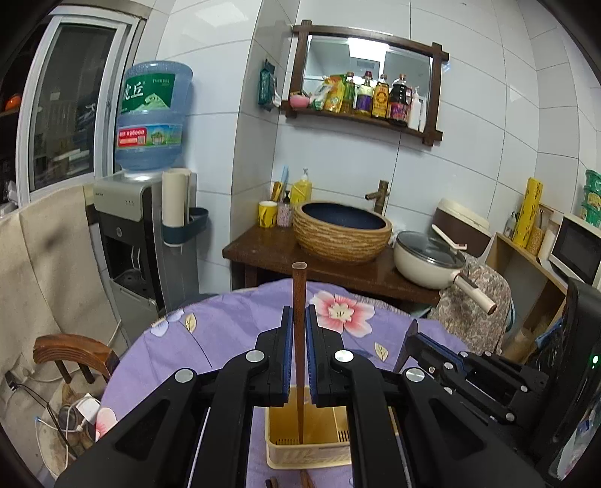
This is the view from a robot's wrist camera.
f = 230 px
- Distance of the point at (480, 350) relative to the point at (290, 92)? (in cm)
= 143.6
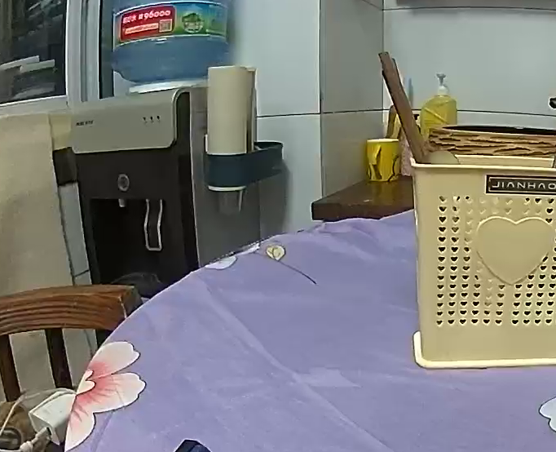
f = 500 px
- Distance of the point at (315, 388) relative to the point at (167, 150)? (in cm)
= 67.5
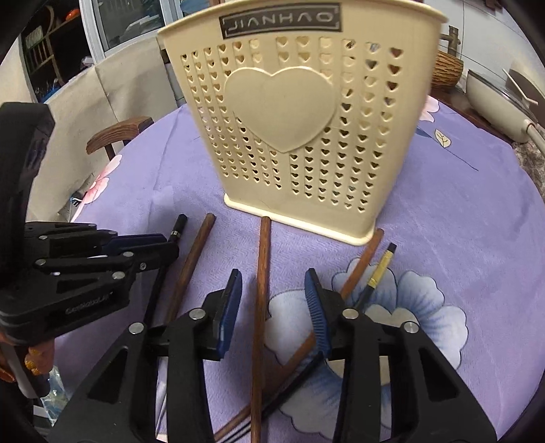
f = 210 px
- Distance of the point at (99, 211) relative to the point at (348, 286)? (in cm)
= 30.1
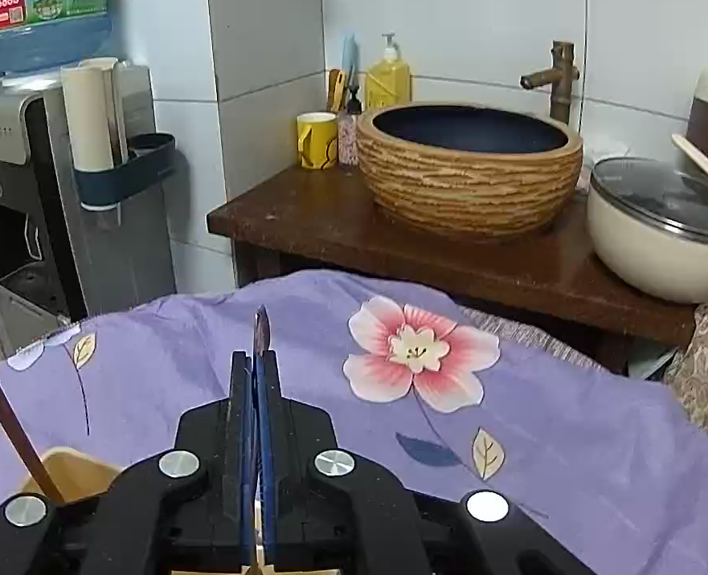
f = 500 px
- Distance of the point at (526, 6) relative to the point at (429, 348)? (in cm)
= 75.3
